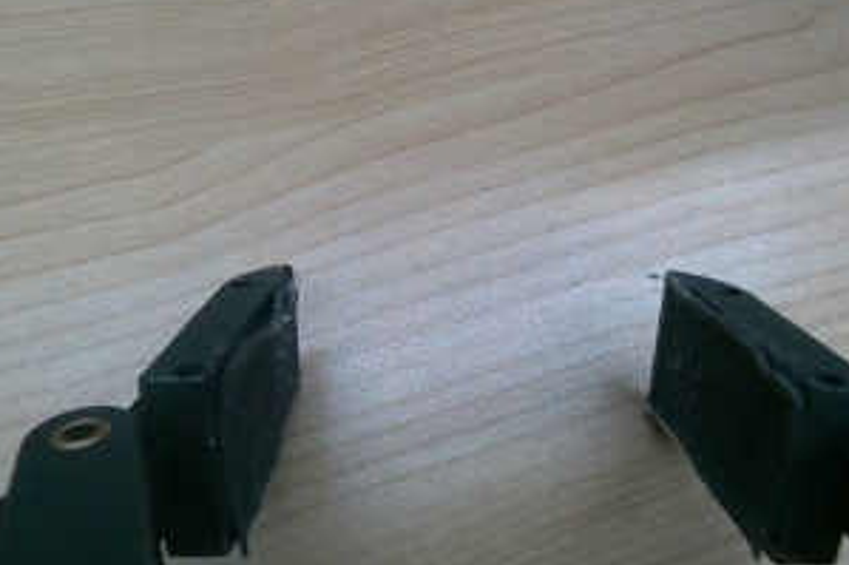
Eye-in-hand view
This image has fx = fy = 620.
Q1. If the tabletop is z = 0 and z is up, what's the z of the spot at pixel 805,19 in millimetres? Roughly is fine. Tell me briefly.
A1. Its height is 0 mm.

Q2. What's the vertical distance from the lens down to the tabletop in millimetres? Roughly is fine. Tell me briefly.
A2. The camera is at 103 mm.

